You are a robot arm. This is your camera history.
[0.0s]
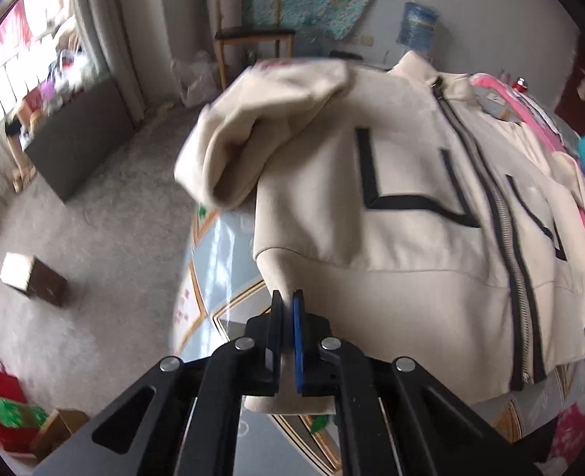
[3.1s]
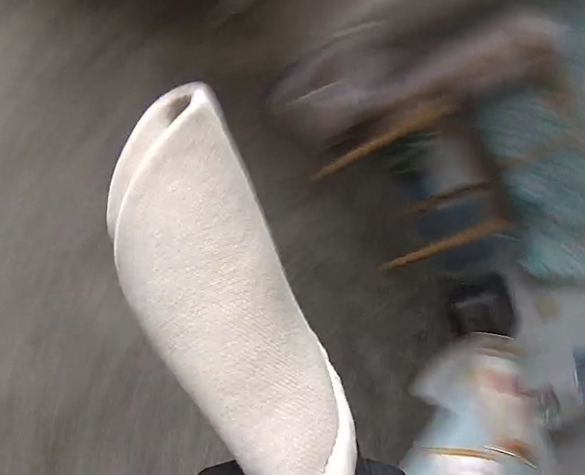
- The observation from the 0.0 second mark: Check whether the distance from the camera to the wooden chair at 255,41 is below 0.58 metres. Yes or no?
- No
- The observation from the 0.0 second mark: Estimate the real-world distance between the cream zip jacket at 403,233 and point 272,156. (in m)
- 0.121 metres
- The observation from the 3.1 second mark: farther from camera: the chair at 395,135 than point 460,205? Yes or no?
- No
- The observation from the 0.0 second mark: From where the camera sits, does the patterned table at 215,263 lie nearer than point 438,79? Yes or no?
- Yes
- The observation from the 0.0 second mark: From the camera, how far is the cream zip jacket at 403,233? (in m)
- 0.153 metres
